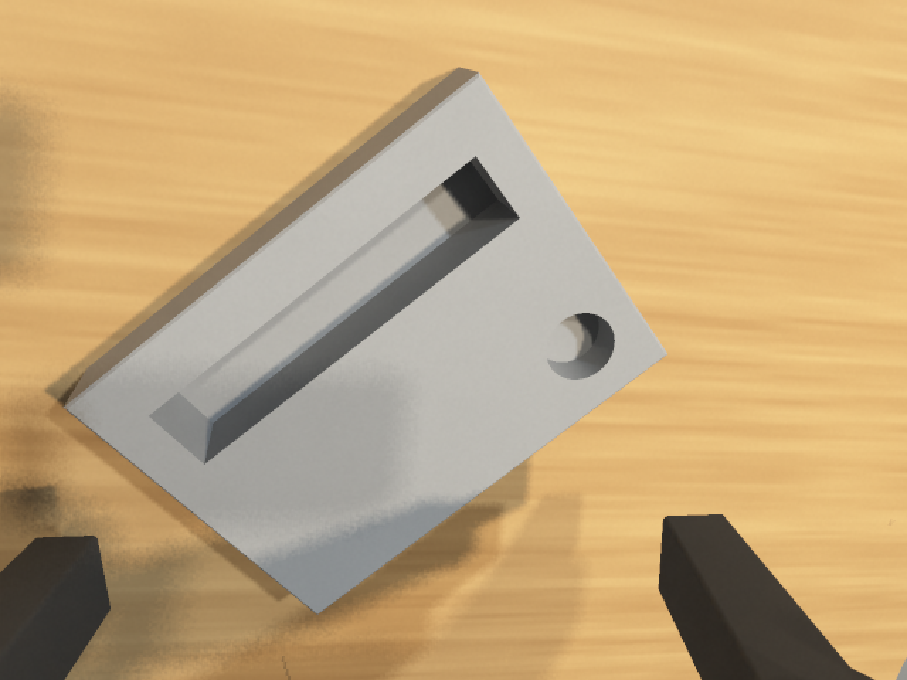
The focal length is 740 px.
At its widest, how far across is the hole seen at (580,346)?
about 1.3 cm
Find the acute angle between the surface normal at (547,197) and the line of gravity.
about 1 degree
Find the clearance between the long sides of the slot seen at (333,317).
about 1.3 cm
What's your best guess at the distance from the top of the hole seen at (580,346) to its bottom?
about 0.8 cm
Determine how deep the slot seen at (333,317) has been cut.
about 1.5 cm
